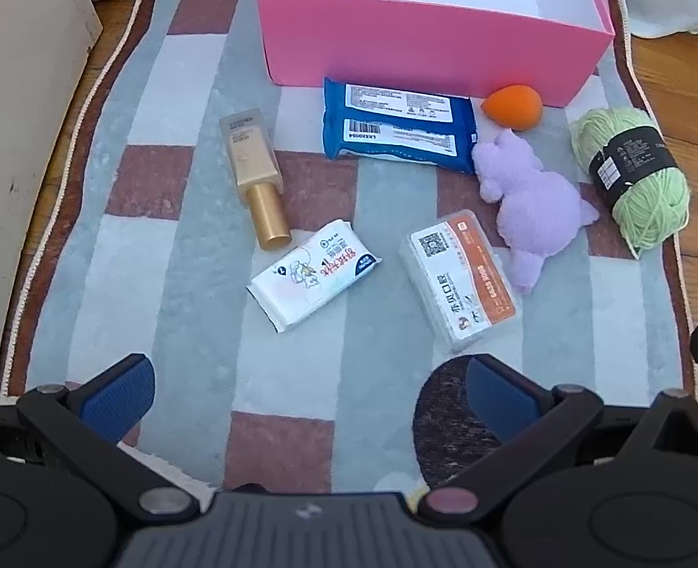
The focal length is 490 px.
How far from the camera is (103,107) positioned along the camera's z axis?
38.9cm

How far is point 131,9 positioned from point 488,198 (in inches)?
16.50

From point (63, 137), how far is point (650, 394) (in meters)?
0.556

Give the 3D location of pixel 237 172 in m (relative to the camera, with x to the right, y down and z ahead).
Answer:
(-0.079, -0.079, 0.338)

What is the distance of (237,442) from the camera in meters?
0.313

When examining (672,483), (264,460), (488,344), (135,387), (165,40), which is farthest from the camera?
(165,40)

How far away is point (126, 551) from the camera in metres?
0.050

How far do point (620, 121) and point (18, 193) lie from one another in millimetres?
495

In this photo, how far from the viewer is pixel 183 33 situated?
42.0 centimetres

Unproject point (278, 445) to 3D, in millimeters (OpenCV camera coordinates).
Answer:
(-46, 108, 314)

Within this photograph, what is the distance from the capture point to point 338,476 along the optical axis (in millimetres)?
310

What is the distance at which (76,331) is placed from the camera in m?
0.328

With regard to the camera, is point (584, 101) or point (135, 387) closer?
point (135, 387)

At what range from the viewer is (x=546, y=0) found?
0.421 metres

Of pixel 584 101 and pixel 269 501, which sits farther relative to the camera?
pixel 584 101

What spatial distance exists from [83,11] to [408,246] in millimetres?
390

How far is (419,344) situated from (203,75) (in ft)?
0.987

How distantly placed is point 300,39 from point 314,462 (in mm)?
310

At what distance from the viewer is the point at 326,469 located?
31.1 cm

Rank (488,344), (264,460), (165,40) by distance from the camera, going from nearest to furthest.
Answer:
(264,460) < (488,344) < (165,40)

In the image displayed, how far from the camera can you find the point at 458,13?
30.6 centimetres

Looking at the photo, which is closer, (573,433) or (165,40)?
(573,433)

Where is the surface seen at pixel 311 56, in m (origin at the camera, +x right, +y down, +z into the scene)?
(-0.028, -0.182, 0.362)
